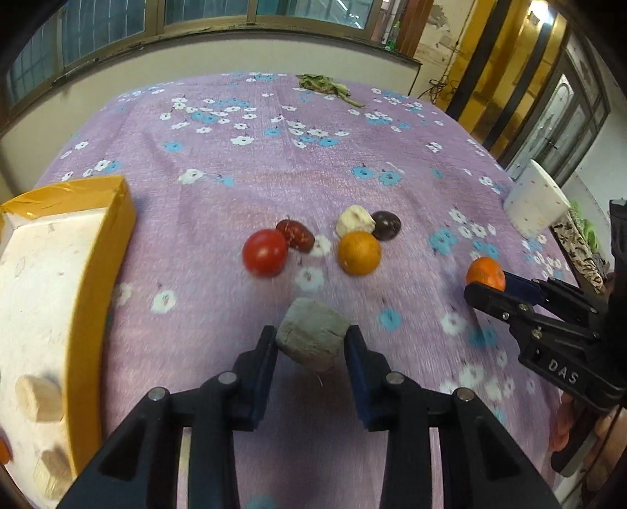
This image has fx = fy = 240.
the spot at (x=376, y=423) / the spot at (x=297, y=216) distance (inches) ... 6.3
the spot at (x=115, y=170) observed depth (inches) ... 7.6
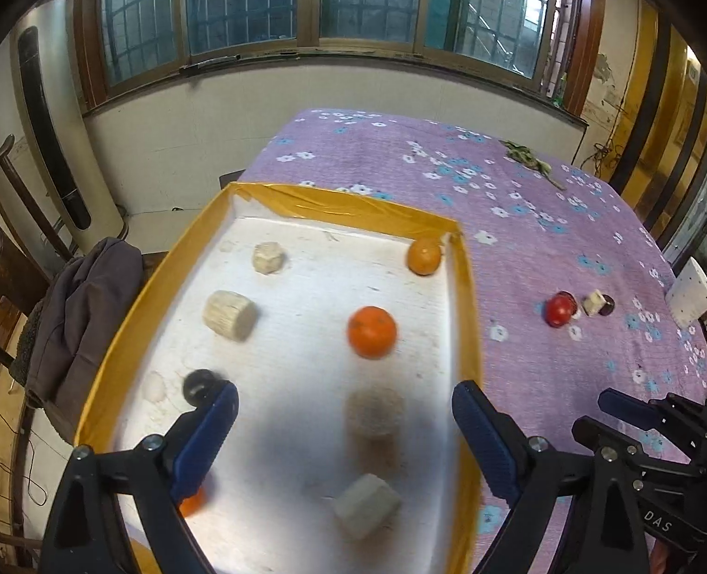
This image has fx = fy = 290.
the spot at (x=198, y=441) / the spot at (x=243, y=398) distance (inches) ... 4.1
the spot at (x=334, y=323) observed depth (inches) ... 8.4
